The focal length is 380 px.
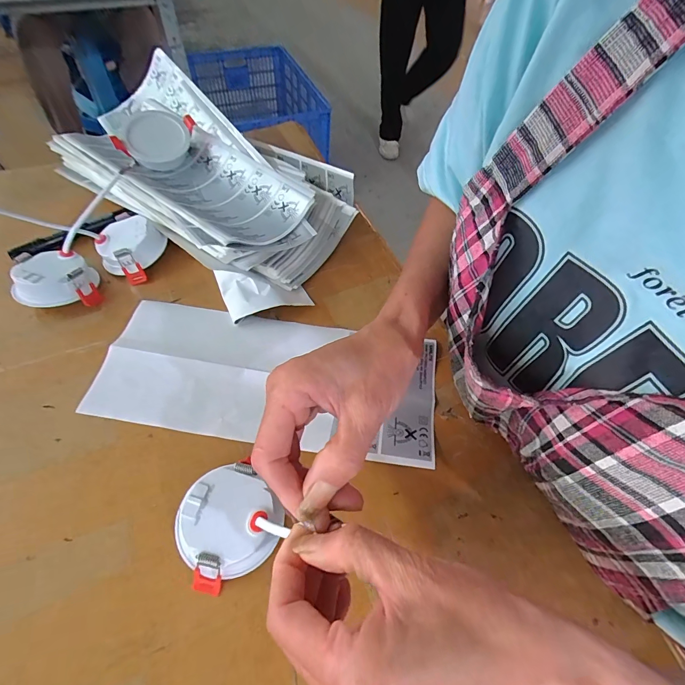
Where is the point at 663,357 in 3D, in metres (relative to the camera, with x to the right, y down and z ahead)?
(0.136, 0.006, 0.159)

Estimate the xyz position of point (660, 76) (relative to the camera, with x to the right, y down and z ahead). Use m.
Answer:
(0.121, -0.101, 0.143)

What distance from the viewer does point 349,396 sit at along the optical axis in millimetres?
192

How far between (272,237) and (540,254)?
272mm

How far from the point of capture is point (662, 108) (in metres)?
0.145

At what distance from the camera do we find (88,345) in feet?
1.156

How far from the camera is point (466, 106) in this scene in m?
0.238

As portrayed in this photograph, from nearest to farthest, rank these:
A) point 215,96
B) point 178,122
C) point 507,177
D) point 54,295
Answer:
point 507,177 < point 54,295 < point 178,122 < point 215,96

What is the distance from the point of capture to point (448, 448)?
0.306 metres

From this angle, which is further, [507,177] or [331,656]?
[507,177]

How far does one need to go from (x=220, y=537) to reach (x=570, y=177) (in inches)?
11.00

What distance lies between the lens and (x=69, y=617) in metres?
0.237

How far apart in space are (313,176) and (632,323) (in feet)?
1.294

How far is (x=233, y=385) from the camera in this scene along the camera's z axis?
0.329 m

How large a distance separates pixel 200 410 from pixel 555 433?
261 mm

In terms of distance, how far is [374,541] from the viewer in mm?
161

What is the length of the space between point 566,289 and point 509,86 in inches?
4.41

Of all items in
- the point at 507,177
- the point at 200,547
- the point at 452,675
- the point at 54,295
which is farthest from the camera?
the point at 54,295

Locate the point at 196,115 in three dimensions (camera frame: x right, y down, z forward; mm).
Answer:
(-184, -285, 473)

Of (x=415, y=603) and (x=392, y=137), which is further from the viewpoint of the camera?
(x=392, y=137)

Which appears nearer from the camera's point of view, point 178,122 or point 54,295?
point 54,295

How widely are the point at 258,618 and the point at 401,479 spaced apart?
13.3 centimetres

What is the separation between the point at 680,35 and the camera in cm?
13.4
